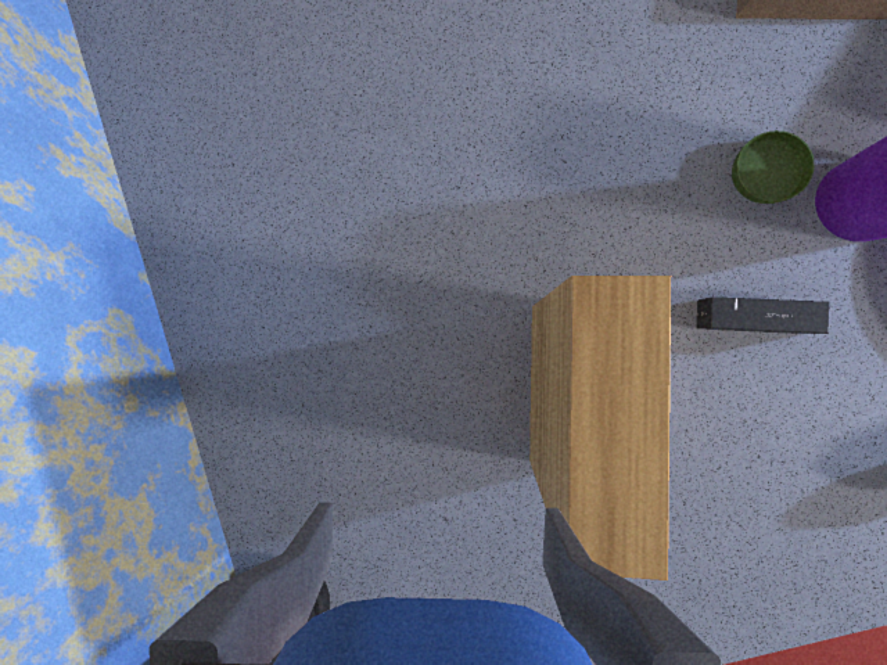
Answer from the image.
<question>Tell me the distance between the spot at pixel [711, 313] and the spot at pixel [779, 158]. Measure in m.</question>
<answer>approximately 0.168 meters</answer>
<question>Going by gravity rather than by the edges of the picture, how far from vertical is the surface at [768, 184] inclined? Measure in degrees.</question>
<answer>approximately 90°</answer>
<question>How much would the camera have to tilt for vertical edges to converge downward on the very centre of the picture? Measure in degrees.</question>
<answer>approximately 6°</answer>
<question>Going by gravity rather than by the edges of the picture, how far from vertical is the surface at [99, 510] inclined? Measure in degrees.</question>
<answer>approximately 0°</answer>
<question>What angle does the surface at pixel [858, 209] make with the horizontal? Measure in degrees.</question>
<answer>approximately 86°</answer>
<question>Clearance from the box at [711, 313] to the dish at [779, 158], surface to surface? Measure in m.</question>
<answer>approximately 0.092 meters</answer>
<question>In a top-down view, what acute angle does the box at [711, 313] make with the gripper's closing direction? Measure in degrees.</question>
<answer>approximately 2°</answer>
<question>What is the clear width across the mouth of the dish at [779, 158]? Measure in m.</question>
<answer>approximately 0.064 meters</answer>
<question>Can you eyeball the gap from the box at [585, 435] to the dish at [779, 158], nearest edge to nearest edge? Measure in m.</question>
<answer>approximately 0.180 meters</answer>
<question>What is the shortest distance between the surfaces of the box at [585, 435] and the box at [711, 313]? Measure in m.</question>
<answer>approximately 0.106 meters</answer>
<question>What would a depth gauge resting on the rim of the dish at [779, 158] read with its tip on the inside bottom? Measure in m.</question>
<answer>approximately 0.011 meters</answer>
